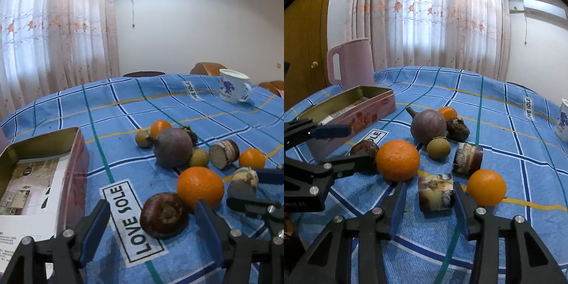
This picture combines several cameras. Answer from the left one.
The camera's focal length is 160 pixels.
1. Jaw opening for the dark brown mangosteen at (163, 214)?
About 0.041 metres.
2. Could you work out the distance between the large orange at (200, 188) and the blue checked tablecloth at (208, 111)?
About 0.278 metres.
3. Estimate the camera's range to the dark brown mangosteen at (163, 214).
About 0.120 metres.
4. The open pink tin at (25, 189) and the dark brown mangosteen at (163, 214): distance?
About 0.195 metres.
